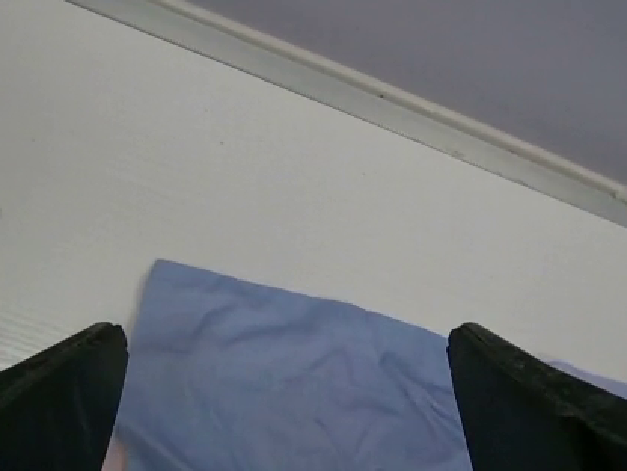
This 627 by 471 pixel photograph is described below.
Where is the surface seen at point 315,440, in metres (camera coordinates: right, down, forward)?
(0.001, 0.109, 0.309)

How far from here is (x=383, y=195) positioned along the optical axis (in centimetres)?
37.4

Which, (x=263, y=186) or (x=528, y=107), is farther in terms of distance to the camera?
(x=528, y=107)

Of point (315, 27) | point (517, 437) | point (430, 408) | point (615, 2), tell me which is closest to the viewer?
point (517, 437)

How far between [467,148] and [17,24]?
0.29 meters

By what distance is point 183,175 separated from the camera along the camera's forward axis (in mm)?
339

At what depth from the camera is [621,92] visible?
1.148 feet

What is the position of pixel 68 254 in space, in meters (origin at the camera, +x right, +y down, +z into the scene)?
(-0.129, 0.010, 0.309)

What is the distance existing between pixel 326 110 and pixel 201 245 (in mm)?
120

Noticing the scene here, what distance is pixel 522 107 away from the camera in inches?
15.25

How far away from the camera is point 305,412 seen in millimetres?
313

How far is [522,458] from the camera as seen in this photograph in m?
0.10

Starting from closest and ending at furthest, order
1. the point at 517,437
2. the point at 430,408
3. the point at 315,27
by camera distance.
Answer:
the point at 517,437 < the point at 430,408 < the point at 315,27

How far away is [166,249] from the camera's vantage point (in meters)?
0.33

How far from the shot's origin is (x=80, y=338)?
0.13 m

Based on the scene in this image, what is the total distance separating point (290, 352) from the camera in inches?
12.62

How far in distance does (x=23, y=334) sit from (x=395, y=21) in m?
0.26

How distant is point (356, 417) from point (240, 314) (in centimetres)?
8.6

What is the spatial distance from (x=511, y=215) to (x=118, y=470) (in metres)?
0.29

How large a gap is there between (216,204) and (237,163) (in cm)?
2.9

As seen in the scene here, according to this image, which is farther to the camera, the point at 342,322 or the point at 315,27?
the point at 315,27

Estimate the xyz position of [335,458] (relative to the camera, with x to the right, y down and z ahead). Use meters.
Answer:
(0.012, 0.119, 0.310)

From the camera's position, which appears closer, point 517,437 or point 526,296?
point 517,437
